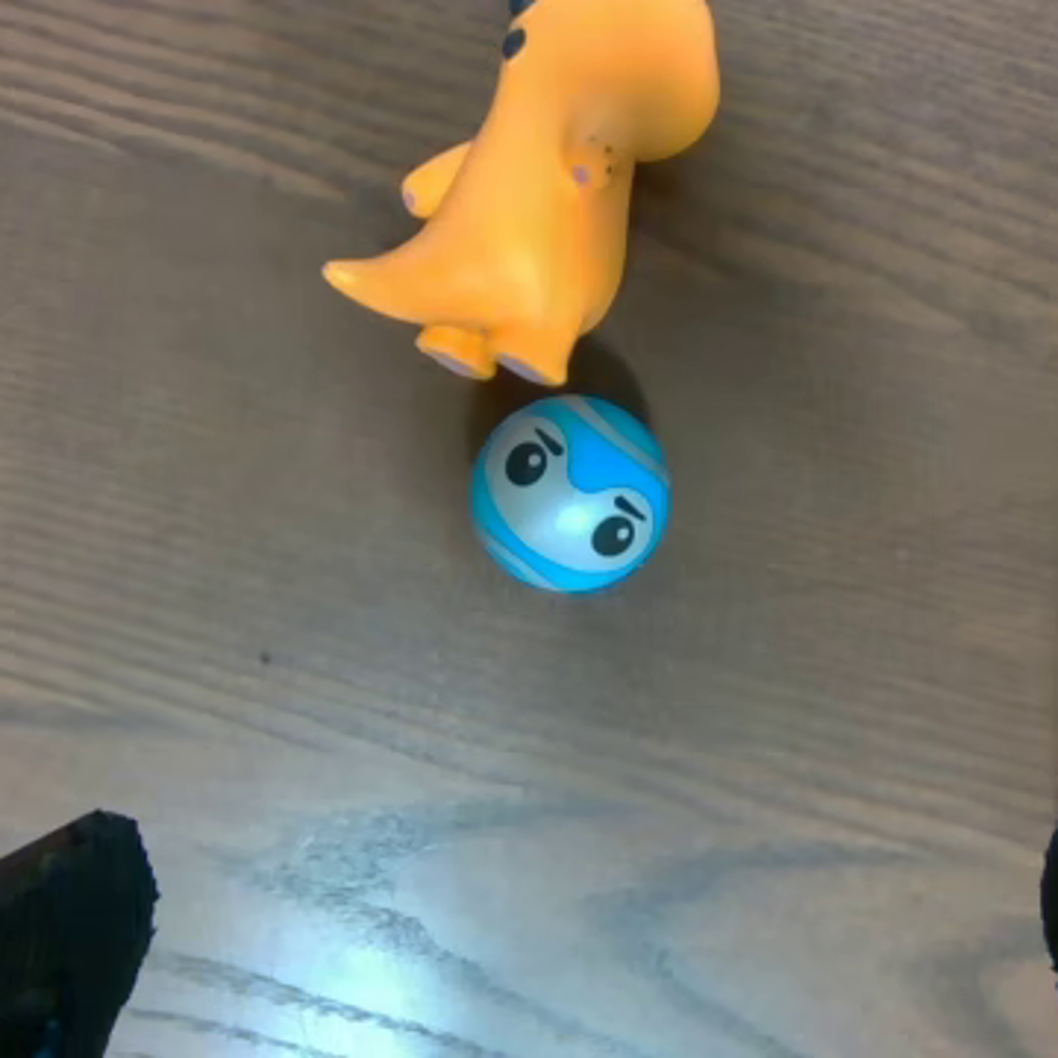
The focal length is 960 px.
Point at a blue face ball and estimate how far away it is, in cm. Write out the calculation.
Location: (568, 468)
Edges: (474, 495), (668, 495)
Span in the image = 668 - 474 = 194 px
Physical span ≈ 5.5 cm
Distance from the camera = focal length * physical span / span in the image = 960 * 5.5 / 194 = 27.2 cm
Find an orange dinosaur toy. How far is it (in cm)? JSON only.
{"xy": [504, 277], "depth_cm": 26.6}
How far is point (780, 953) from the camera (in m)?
0.31
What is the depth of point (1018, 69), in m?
0.35
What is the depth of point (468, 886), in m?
0.30
